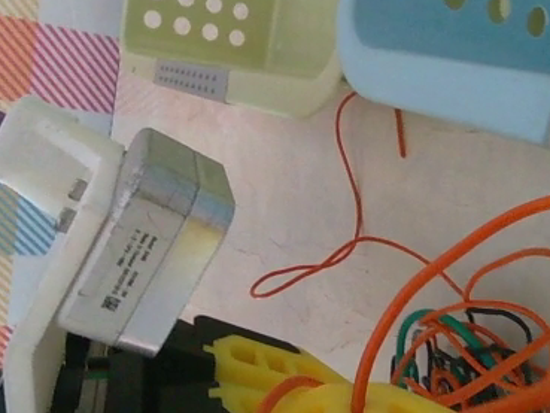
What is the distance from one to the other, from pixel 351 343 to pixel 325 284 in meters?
0.03

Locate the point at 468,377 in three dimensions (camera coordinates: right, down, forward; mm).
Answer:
(63, 56, 185)

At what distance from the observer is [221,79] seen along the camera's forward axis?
0.20 m

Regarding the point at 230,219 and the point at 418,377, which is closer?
the point at 230,219

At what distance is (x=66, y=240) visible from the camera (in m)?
0.13

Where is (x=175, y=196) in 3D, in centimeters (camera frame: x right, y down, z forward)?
(-2.0, -0.2, 12.6)

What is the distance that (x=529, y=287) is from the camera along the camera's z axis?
18.2 cm

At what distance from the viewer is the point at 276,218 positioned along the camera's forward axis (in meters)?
0.33

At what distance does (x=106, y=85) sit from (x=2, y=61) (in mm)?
106

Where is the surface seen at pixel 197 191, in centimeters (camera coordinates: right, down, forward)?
(-1.6, -0.3, 12.8)

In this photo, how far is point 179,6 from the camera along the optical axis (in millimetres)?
315

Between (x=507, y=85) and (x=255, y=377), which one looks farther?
(x=255, y=377)

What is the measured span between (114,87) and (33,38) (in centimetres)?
9.6

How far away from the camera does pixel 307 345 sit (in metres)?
0.30

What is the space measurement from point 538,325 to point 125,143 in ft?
1.61

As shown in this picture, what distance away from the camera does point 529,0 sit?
0.15 meters

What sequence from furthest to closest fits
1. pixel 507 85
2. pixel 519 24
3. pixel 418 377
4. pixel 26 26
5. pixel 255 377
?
1. pixel 26 26
2. pixel 418 377
3. pixel 255 377
4. pixel 519 24
5. pixel 507 85

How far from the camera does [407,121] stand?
9.33 inches

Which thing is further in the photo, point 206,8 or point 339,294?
point 206,8

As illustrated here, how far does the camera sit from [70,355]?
167mm

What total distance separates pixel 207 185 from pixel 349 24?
0.05 metres

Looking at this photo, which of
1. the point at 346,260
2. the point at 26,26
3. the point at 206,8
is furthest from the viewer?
the point at 26,26

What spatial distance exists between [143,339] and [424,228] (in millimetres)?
128
